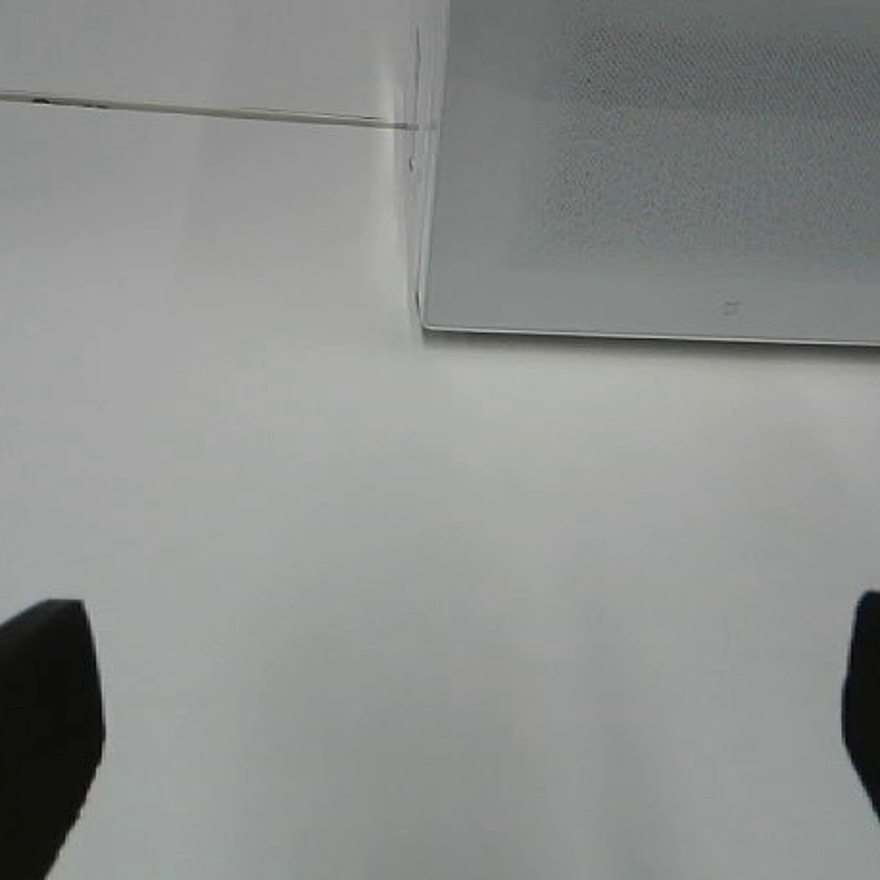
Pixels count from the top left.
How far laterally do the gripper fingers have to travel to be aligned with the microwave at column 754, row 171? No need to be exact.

Right 14 centimeters

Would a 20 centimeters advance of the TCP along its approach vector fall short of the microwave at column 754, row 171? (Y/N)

Y

